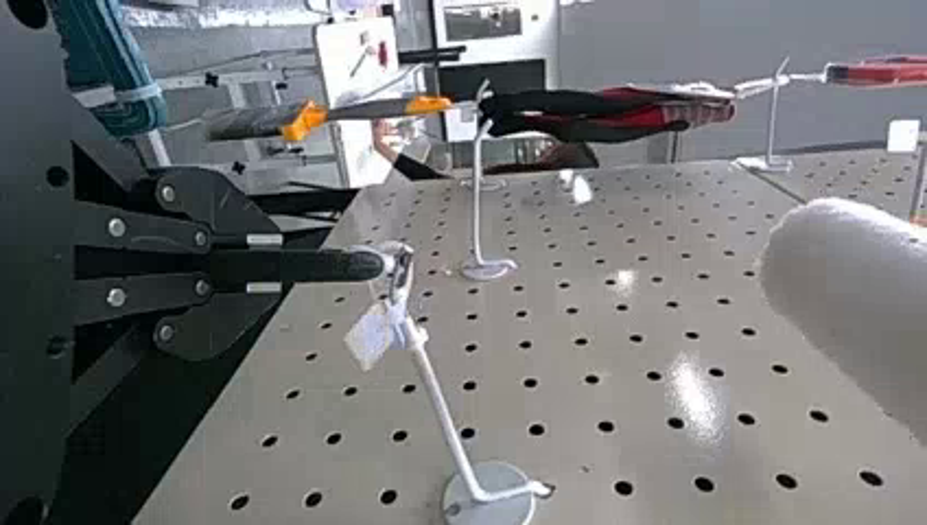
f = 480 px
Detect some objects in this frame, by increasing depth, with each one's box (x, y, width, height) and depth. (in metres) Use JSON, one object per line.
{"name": "white cylinder", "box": [761, 199, 166, 245], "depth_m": 0.122}
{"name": "white metal stand", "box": [400, 315, 153, 210], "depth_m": 0.171}
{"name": "white metal stand", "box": [461, 120, 57, 162], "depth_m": 0.324}
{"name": "red handled tool", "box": [824, 55, 103, 33], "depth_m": 0.422}
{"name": "white paper tag", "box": [573, 175, 22, 31], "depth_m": 0.445}
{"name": "white metal stand", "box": [735, 57, 59, 118], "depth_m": 0.468}

